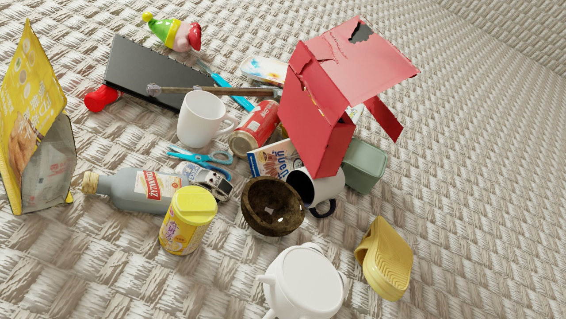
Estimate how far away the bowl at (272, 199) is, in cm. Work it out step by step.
Opposite edges: (240, 206), (304, 206)
Actual size ≈ 11.7 cm
Size in the image = 304 − 240 = 64 px
Focal length ≈ 410 px
Distance from the camera = focal length × actual size ÷ size in the image = 410 × 11.7 ÷ 64 = 75.0 cm
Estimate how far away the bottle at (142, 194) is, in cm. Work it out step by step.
Opposite edges: (84, 172), (181, 187)
Actual size ≈ 15.8 cm
Size in the image = √((181 − 84)² + (187 − 172)²) = 98 px
Distance from the camera = focal length × actual size ÷ size in the image = 410 × 15.8 ÷ 98 = 66.1 cm
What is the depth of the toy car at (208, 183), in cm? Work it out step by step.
Opposite edges: (178, 164), (229, 199)
Actual size ≈ 11.2 cm
Size in the image = √((229 − 178)² + (199 − 164)²) = 62 px
Distance from the camera = focal length × actual size ÷ size in the image = 410 × 11.2 ÷ 62 = 74.1 cm
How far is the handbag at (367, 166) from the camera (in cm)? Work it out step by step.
Opposite edges: (373, 145), (352, 188)
Actual size ≈ 11.2 cm
Size in the image = √((373 − 352)² + (188 − 145)²) = 48 px
Distance from the camera = focal length × actual size ÷ size in the image = 410 × 11.2 ÷ 48 = 95.7 cm
